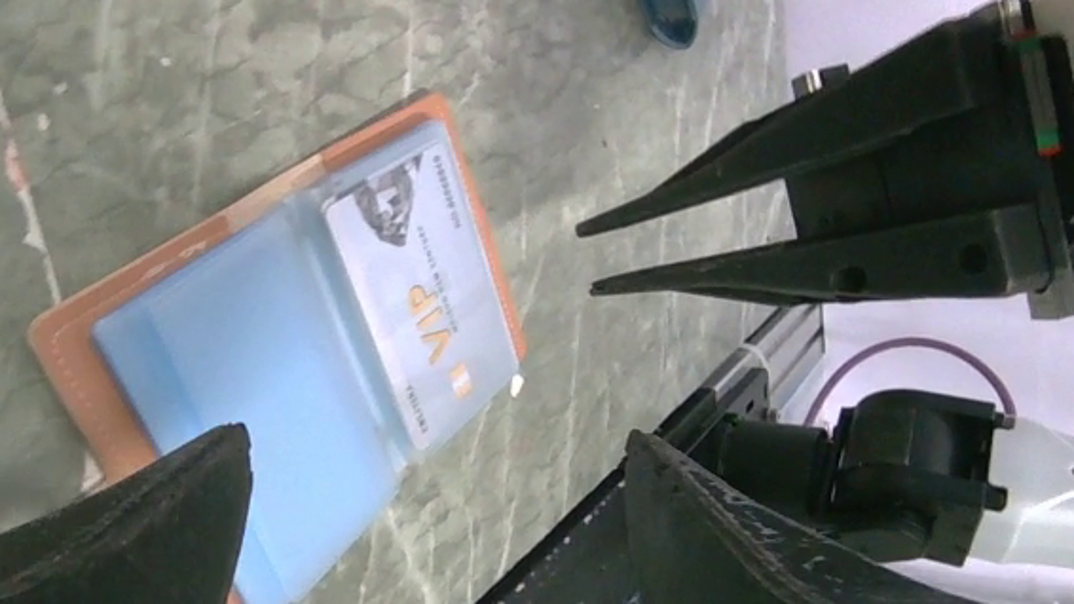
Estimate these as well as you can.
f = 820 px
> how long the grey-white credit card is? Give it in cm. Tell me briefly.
About 9.5 cm, I think.
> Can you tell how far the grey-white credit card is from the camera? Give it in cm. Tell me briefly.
The grey-white credit card sits about 25.1 cm away.
